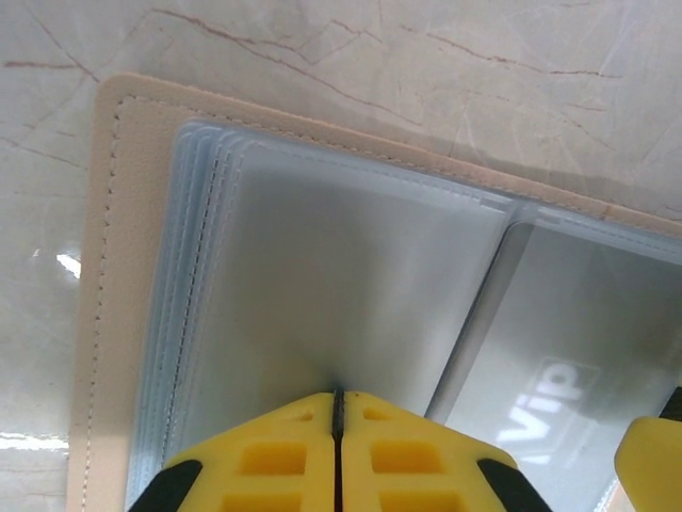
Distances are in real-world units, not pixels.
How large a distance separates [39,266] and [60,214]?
0.036 ft

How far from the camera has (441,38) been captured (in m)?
0.076

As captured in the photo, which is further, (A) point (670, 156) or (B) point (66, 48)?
(A) point (670, 156)

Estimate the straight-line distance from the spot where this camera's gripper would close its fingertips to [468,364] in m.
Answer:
0.032

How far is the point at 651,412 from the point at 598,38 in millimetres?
93

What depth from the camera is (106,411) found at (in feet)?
0.295

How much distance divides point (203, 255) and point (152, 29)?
38 mm

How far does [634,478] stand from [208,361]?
3.69 inches

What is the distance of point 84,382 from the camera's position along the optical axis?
86 mm

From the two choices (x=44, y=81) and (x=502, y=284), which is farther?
(x=502, y=284)

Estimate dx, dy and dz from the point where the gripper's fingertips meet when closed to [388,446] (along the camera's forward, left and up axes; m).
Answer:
(-0.023, -0.008, 0.004)

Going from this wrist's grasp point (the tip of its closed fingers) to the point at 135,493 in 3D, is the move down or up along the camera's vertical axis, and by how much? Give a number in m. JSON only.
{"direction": "down", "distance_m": 0.021}

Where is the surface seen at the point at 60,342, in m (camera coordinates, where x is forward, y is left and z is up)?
(0.082, 0.055, -0.017)

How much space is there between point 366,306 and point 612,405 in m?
0.074

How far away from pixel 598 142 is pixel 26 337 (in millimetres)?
126

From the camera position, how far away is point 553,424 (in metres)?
0.107

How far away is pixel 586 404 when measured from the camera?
0.349ft

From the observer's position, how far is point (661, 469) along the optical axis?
83 millimetres

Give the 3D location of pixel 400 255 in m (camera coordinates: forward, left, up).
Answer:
(0.084, -0.013, 0.000)

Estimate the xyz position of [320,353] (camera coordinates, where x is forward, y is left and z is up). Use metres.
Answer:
(0.089, 0.003, -0.020)

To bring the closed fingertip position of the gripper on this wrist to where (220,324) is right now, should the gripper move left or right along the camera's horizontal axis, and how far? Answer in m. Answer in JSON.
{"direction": "left", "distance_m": 0.024}

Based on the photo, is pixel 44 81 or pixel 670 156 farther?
pixel 670 156

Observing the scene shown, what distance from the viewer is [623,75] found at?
87 millimetres

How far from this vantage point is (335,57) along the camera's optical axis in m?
0.073

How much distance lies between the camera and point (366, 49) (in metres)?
0.074
